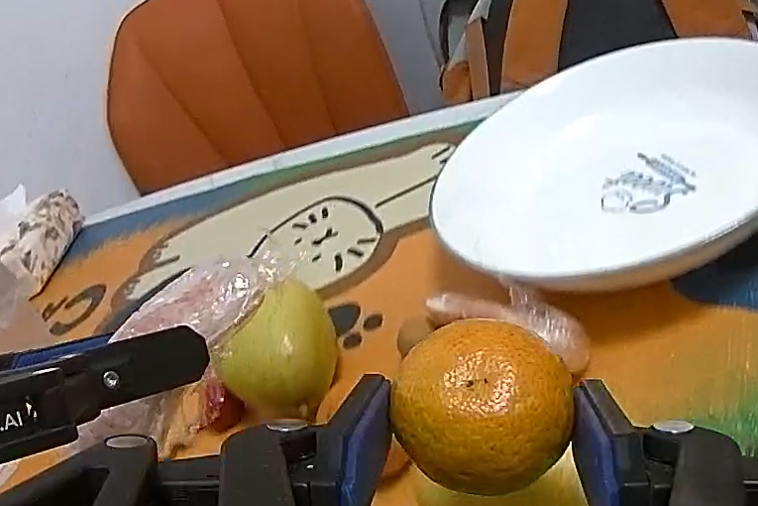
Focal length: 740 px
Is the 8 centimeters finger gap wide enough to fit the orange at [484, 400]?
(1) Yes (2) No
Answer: (1) Yes
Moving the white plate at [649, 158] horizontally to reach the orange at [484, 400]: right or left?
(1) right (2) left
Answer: (2) left
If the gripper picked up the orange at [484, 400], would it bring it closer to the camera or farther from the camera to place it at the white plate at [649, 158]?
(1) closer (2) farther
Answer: (2) farther
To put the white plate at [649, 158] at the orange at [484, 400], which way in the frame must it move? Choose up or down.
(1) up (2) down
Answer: (2) down
